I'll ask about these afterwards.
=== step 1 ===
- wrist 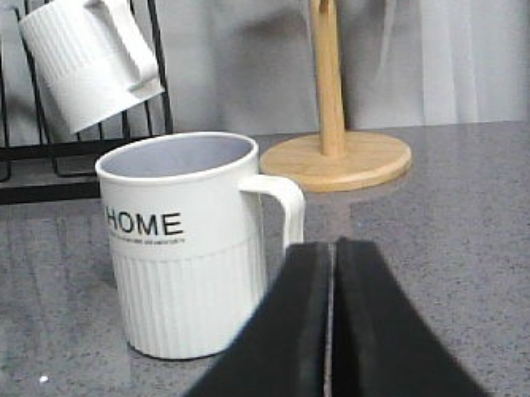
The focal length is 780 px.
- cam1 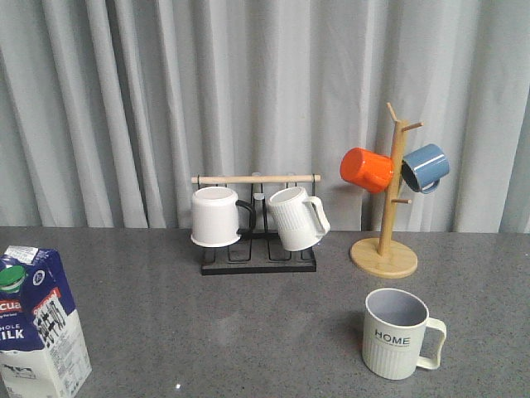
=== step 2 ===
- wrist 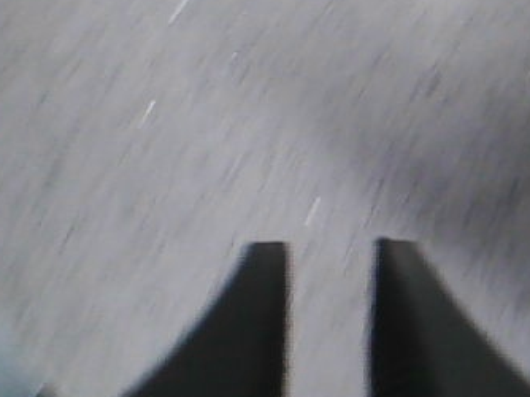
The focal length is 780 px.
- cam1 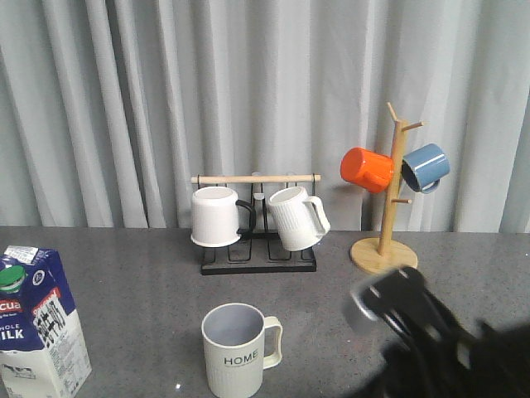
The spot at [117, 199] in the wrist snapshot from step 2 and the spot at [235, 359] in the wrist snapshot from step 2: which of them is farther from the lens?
The spot at [117, 199] in the wrist snapshot from step 2.

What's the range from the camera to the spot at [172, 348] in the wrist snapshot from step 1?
40.6 centimeters.

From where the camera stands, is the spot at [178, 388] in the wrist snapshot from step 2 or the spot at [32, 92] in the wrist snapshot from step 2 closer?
The spot at [178, 388] in the wrist snapshot from step 2.

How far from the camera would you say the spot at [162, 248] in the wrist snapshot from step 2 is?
28.8 centimeters.

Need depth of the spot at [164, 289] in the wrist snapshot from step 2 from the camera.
28.4 centimeters.

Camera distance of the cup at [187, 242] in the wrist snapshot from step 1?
38.5 centimeters.

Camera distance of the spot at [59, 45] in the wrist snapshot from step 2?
31.8 centimeters.

